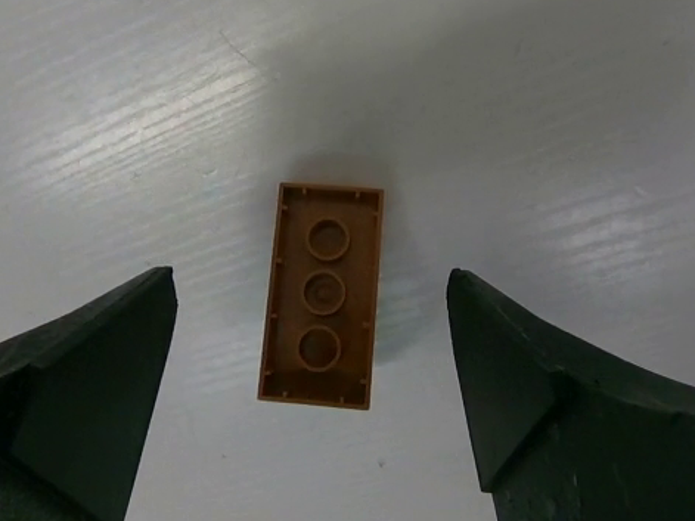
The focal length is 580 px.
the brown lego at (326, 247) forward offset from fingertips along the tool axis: 20 mm
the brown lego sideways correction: 4 mm right
